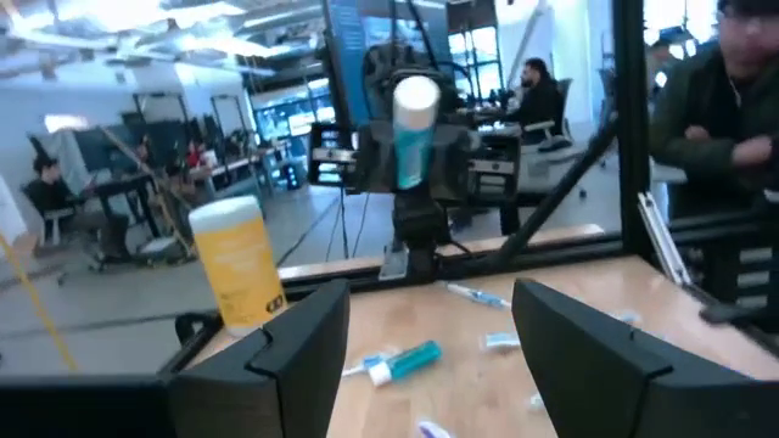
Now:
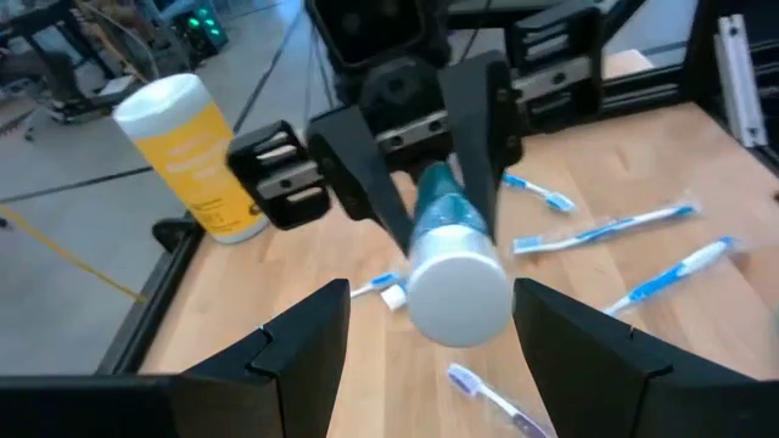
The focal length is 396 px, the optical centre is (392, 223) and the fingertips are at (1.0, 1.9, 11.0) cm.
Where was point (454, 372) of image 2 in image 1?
[424, 426]
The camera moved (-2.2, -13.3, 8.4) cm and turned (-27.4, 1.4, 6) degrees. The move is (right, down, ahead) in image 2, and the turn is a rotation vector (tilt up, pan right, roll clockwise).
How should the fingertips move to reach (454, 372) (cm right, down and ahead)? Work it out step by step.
Same point in image 1: (424, 426)
Lens distortion: small
Without the rotation = (424, 426) rotated by (27.4, -1.4, -6) degrees = (421, 218)
Disparity in y = 218 - 372 = -154 px
Pixels from centre = 218 - 223 = -5 px
Depth = (focal length × move down - pixels from centre × move ahead) / disparity = (396 × (-13.3) - (-5) × 8.4) / (-154) = (-5266.8 - (-42)) / (-154) = -5224.8 / (-154) = 33.9 cm
Right of the camera ≈ 5.4 cm
Down from the camera ≈ 13.0 cm
Offset = (right, down, depth) - fingertips = (5.4, 13.0, 33.9) - (1.0, 1.9, 11.0) = (4.4, 11.1, 22.9) cm
Between the fingers? no
